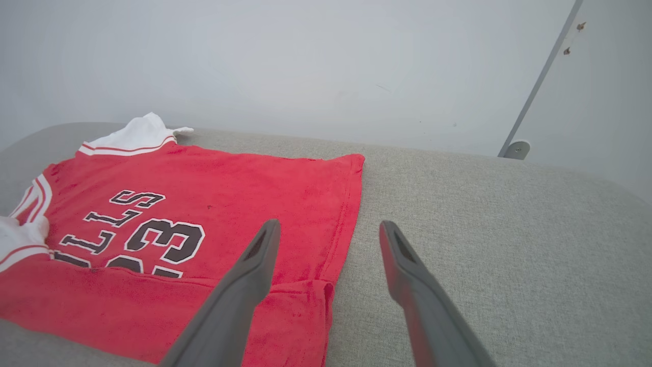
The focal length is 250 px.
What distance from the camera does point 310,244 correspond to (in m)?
0.24

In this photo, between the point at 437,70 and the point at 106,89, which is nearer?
the point at 437,70

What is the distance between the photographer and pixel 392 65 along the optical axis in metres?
0.43

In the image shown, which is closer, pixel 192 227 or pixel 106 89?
pixel 192 227

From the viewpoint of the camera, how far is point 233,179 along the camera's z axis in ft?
1.03

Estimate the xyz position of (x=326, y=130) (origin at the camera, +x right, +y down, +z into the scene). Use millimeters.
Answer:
(4, -117, 554)

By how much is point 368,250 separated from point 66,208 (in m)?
0.37

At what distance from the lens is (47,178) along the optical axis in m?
0.34

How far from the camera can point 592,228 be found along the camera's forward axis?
0.821 ft

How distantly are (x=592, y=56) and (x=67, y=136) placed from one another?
91.8 cm

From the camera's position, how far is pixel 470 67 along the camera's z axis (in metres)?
0.40

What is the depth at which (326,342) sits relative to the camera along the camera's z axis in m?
0.18

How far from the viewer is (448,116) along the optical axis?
47.2cm

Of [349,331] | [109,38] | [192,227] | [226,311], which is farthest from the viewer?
[109,38]

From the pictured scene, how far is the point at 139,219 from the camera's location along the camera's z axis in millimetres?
273

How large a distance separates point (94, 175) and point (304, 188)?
296 mm

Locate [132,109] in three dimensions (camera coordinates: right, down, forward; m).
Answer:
(-0.505, -0.195, 0.644)

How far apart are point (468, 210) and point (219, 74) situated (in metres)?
0.52

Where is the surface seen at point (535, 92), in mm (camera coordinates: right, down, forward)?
(352, -152, 405)

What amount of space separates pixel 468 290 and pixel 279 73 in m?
0.46

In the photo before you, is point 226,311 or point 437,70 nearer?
point 226,311

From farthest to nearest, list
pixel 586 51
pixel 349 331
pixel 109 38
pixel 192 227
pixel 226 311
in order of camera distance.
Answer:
pixel 109 38
pixel 586 51
pixel 192 227
pixel 349 331
pixel 226 311

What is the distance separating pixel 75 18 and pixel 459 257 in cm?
82.5
